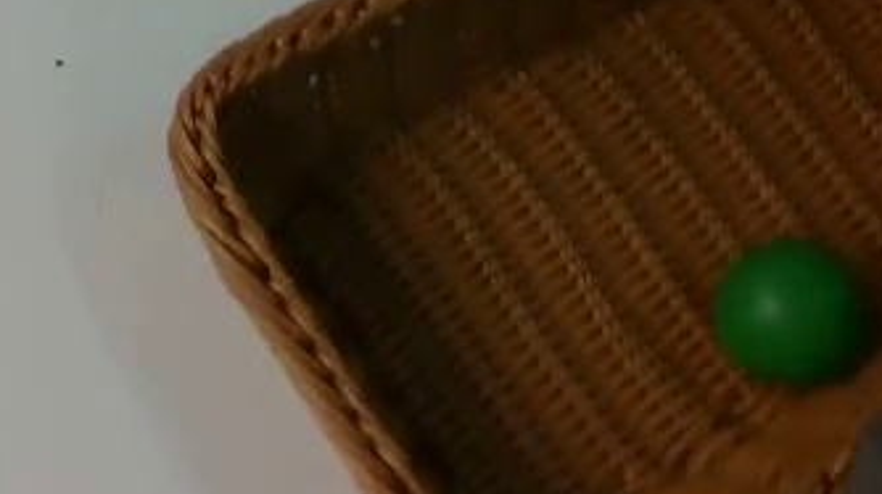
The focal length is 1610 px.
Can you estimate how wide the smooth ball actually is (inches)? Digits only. 1.7
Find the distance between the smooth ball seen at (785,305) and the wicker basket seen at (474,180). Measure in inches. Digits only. 4.0
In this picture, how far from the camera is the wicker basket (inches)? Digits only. 20.1
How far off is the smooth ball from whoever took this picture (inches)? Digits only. 18.6
